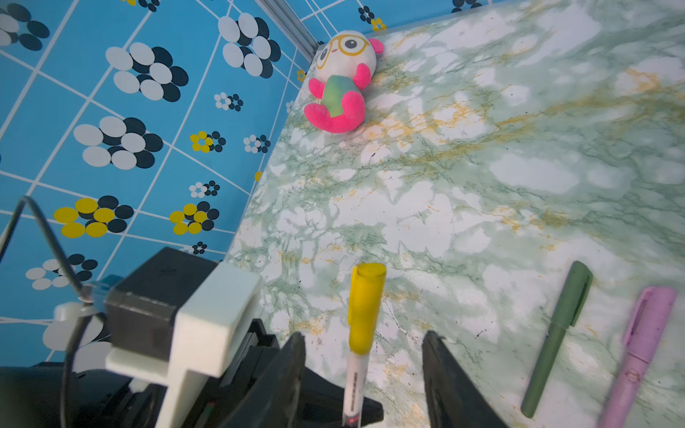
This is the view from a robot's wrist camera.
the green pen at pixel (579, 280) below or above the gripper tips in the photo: above
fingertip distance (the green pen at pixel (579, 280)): 23.1 centimetres
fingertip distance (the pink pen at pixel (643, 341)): 24.2 centimetres
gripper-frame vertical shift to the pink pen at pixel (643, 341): down by 8.3 centimetres
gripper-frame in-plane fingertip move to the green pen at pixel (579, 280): right by 19.8 centimetres, down by 6.4 centimetres
